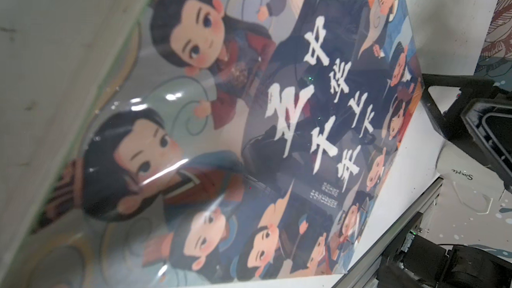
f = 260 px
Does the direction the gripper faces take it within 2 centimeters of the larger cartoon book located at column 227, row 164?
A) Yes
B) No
B)
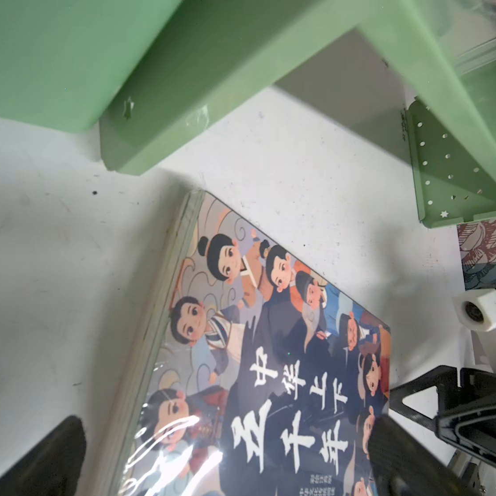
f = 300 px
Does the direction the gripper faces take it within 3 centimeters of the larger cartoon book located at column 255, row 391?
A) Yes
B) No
B)
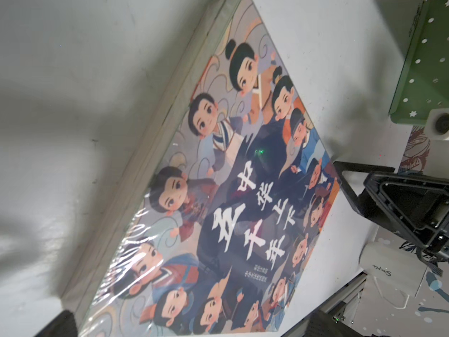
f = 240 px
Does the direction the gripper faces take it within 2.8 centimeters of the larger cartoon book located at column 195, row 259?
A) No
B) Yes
B)
